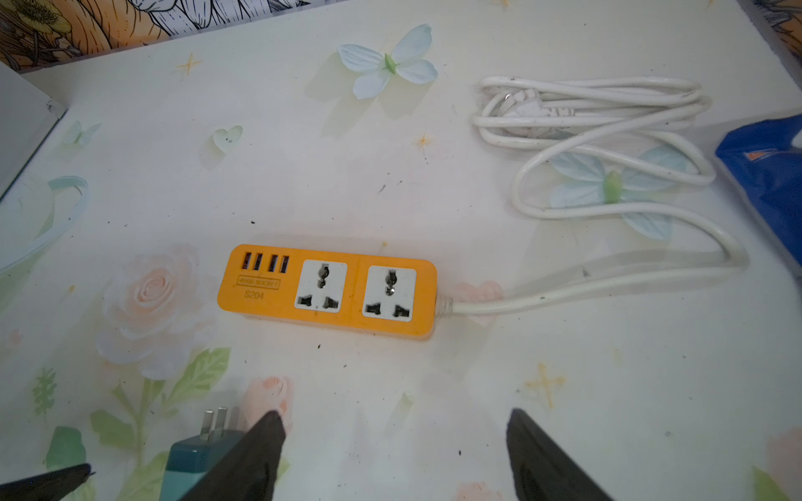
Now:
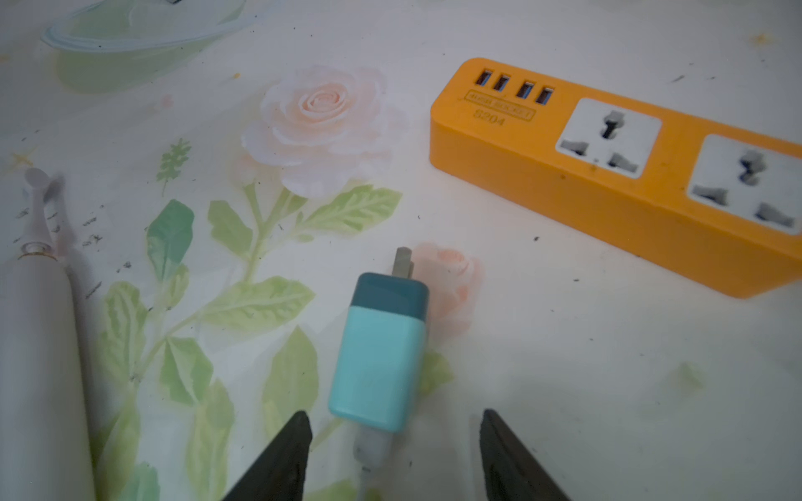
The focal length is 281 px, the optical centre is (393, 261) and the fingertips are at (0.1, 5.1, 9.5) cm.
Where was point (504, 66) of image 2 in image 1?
[258, 247]
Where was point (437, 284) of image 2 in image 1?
[267, 406]
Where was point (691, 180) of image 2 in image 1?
[364, 302]
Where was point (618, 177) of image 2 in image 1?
[329, 314]
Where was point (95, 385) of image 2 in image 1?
out of view
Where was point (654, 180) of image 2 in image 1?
[346, 309]
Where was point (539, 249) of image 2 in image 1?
[321, 353]
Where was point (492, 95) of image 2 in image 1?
[253, 275]
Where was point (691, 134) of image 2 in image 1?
[362, 268]
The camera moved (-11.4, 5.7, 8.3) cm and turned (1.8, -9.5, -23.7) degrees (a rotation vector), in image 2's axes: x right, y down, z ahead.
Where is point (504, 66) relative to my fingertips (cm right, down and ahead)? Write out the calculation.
Match in image 1: (258, 247)
Lens distortion: small
With the camera's turn undone = (258, 247) rotated by (-1.8, 9.5, 23.7) degrees = (325, 216)
Disparity in x = 325 - 504 = -179 px
Pixels from centre = 325 - 393 = -68 px
Depth = (focal length * move right - pixels from centre * move ahead) / disparity = (281 * (-11.4) - (-68) * 8.3) / (-179) = (-3203.4 - (-564.4)) / (-179) = -2639 / (-179) = 14.7 cm
Right of the camera ≈ 5.8 cm
Down from the camera ≈ -9.5 cm
From the fingertips = (right, down, depth) - fingertips = (5.8, -9.5, 14.7) - (0.1, 5.1, 9.5) = (5.7, -14.6, 5.2) cm
Between the fingers? no
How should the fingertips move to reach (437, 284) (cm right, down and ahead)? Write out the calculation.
Match in image 1: (267, 406)
Lens distortion: small
With the camera's turn undone = (267, 406) rotated by (-1.8, 9.5, 23.7) degrees = (272, 356)
Disparity in x = 272 - 437 = -165 px
Pixels from centre = 272 - 393 = -121 px
Depth = (focal length * move right - pixels from centre * move ahead) / disparity = (281 * (-11.4) - (-121) * 8.3) / (-165) = (-3203.4 - (-1004.3)) / (-165) = -2199.1 / (-165) = 13.3 cm
Right of the camera = (x - centre x) * depth / focal length = (437 - 393) * 13.3 / 281 = 2.1 cm
Down from the camera = (y - centre y) * depth / focal length = (284 - 261) * 13.3 / 281 = 1.1 cm
From the fingertips = (right, down, depth) - fingertips = (2.1, 1.1, 13.3) - (0.1, 5.1, 9.5) = (2.0, -4.0, 3.8) cm
Between the fingers? no
